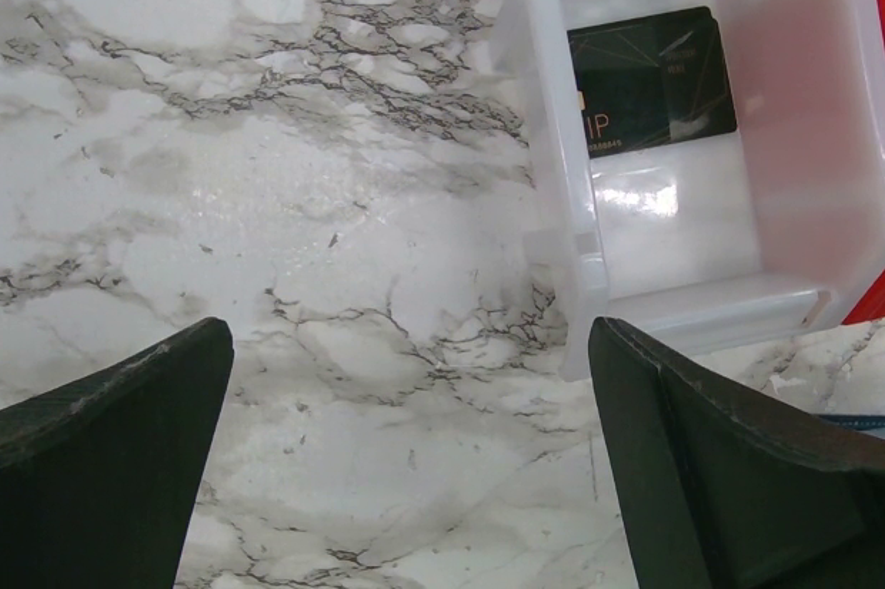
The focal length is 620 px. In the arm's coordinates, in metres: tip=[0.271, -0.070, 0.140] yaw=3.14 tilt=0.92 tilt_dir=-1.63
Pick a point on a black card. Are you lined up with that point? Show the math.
Black card: pixel (648, 62)
Going straight down, the gripper lands at: (405, 309)
Offset right in the picture ≈ 0.111 m
Offset up in the picture ≈ 0.111 m
Picture right, in the arm's axes = (cos(yaw), sin(yaw)) = (cos(3.14), sin(3.14)) = (-1.000, 0.002)
Picture up, in the arm's axes = (-sin(yaw), cos(yaw)) = (-0.002, -1.000)
Move = offset right × picture right + offset up × picture up = 0.111 × (-1.000, 0.002) + 0.111 × (-0.002, -1.000) = (-0.111, -0.111) m
Target = tip + move = (0.271, -0.070) + (-0.111, -0.111) = (0.160, -0.181) m
Length of the move = √((-0.111)² + (-0.111)²) = 0.157 m
Lined up (within 0.02 m)? 0.157 ≥ 0.02, so no
